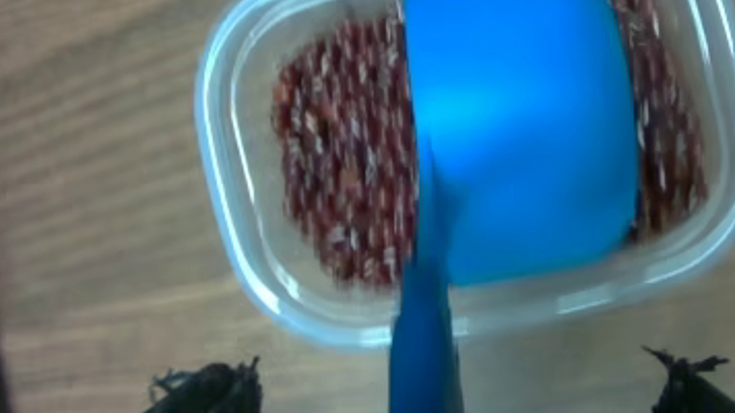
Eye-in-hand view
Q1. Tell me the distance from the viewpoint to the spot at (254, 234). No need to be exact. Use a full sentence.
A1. The distance from the camera to the spot at (254, 234) is 210 mm.

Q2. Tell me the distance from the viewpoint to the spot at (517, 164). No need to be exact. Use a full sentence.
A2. The distance from the camera to the spot at (517, 164) is 140 mm.

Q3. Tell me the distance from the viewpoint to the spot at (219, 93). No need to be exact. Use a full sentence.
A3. The distance from the camera to the spot at (219, 93) is 205 mm.

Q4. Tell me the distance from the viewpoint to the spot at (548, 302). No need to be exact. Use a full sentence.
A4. The distance from the camera to the spot at (548, 302) is 193 mm.

